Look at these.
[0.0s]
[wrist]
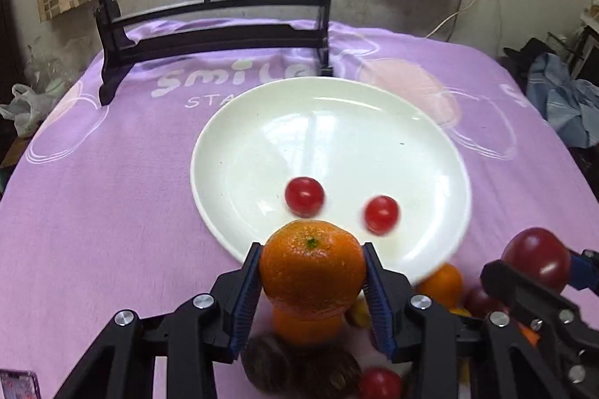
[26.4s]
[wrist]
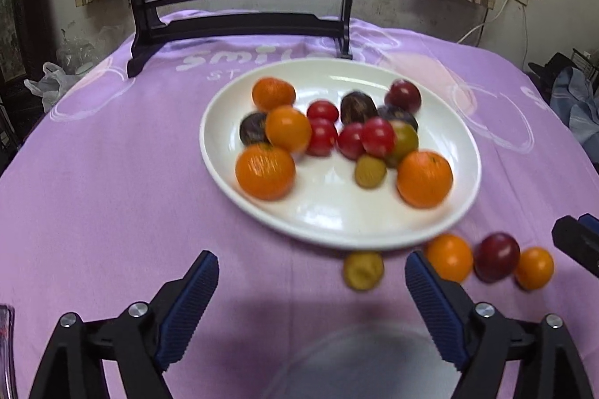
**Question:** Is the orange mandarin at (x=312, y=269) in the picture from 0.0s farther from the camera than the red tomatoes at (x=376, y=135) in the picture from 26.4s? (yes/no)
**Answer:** no

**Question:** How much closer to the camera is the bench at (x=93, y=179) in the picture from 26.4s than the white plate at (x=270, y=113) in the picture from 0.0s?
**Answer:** 8.6 cm

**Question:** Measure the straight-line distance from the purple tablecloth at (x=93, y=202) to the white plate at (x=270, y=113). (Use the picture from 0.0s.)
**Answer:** 21.6 cm

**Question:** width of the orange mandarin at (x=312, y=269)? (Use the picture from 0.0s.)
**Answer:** 4.1 cm

